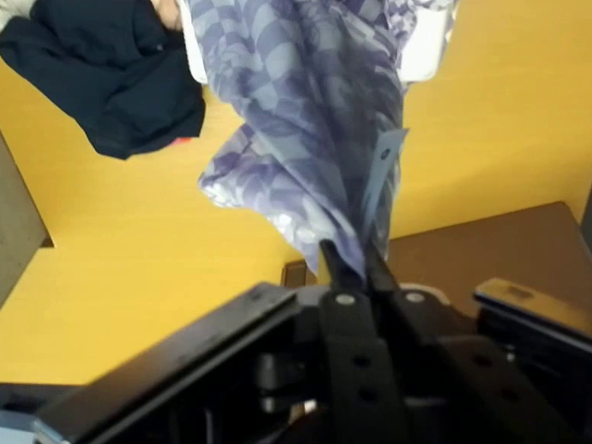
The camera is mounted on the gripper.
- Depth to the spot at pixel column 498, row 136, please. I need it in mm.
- 816 millimeters
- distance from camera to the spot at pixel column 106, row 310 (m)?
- 1.131 meters
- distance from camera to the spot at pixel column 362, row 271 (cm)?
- 15.0 centimeters
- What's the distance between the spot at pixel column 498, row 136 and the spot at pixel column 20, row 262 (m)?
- 0.791 meters
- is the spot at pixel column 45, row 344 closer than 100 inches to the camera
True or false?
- True
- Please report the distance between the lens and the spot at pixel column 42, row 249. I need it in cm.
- 103.5 centimeters
